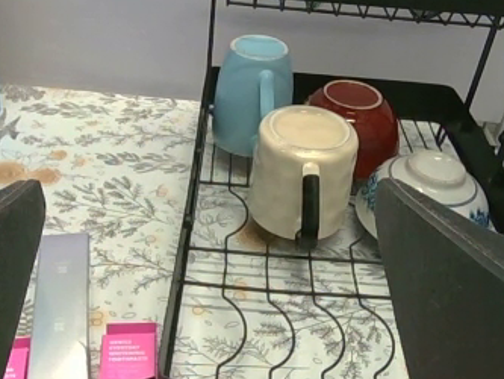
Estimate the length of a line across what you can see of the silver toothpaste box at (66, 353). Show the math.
True size ~ 3.5 cm
Endpoints: (31, 353), (87, 353)
Size in pixels = 87 - 31 = 56 px
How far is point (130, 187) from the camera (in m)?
0.59
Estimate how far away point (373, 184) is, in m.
0.52
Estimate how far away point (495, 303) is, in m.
0.09
